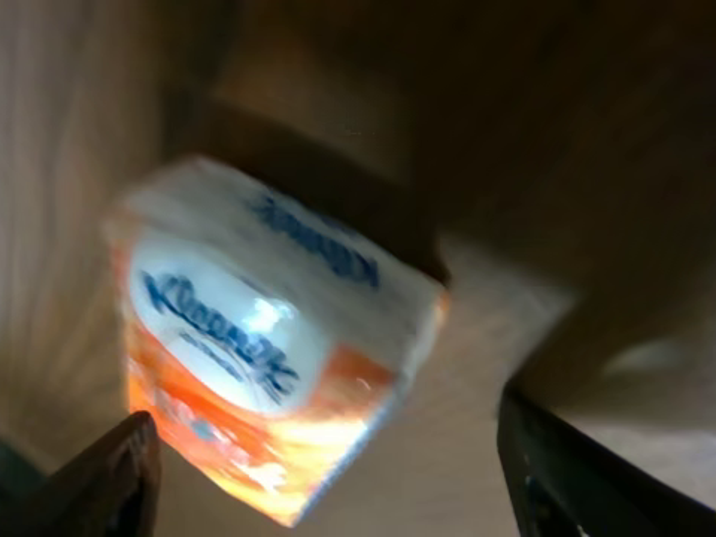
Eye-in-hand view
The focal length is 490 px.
Question: Does the camera see point (682, 200) from a shorter distance than point (79, 384)? Return JSON.
Answer: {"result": true}

Question: How far does point (543, 361) lie from the point of view of this shot? (Unit: centimeters) Return JSON.
Answer: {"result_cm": 8.6}

Question: Am I right that point (38, 164) is closer to the camera than point (413, 319), or not? Return JSON.
Answer: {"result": false}

